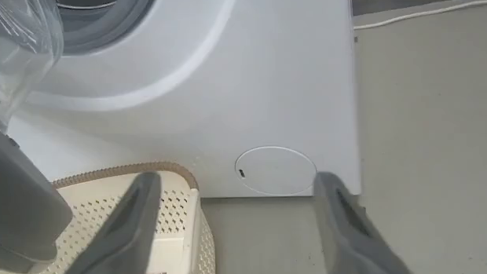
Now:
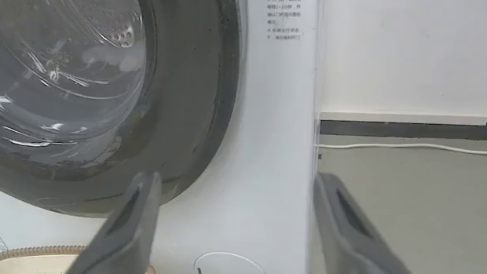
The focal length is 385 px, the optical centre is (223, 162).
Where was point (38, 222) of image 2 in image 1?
[68, 152]
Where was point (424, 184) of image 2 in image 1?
[480, 46]
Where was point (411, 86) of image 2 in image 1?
out of view
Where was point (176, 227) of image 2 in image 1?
[207, 128]
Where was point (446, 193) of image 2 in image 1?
out of view
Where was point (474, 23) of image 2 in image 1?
out of view
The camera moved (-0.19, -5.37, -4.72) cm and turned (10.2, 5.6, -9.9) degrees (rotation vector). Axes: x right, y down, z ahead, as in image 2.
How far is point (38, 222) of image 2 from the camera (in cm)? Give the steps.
In image 1: (68, 152)
Lens distortion: small
Without the rotation = (68, 152) rotated by (-10.2, -5.6, 9.9) degrees = (20, 190)
Parallax in y = 190 − 222 = -32 px
Pixels from centre = 190 − 162 = 28 px
Depth = (focal length × move down − pixels from centre × move ahead) / parallax = (385 × (-5.37) − 28 × (-4.72)) / (-32) = (-2067.45 − (-132.16)) / (-32) = -1935.29 / (-32) = 60.5 cm
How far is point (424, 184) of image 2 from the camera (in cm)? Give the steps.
In image 1: (480, 46)
Lens distortion: too large to triangulate
Estimated depth ≈ 82.1 cm
